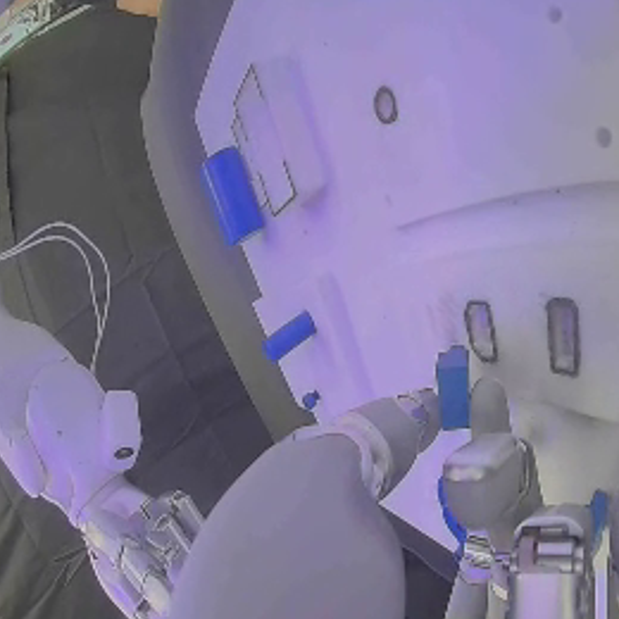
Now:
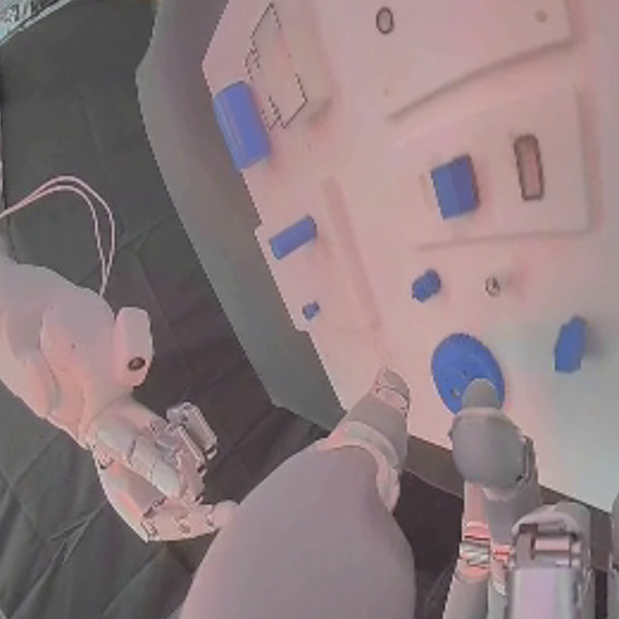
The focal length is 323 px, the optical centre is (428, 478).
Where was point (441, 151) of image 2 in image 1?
[454, 288]
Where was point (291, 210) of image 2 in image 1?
[289, 299]
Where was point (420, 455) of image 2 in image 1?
[424, 547]
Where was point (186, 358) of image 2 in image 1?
[194, 390]
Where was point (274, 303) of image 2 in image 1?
[276, 374]
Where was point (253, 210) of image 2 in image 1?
[252, 281]
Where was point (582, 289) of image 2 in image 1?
[610, 468]
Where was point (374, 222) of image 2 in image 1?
[377, 335]
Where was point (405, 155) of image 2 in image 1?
[412, 279]
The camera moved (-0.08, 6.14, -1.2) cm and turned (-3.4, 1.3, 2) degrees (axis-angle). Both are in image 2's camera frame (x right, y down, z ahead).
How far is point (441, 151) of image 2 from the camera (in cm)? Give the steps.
In image 1: (454, 288)
Lens distortion: too large to triangulate
Estimated depth ≈ 13.0 cm
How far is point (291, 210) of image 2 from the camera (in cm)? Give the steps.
In image 1: (289, 299)
Lens distortion: too large to triangulate
Estimated depth ≈ 22.2 cm
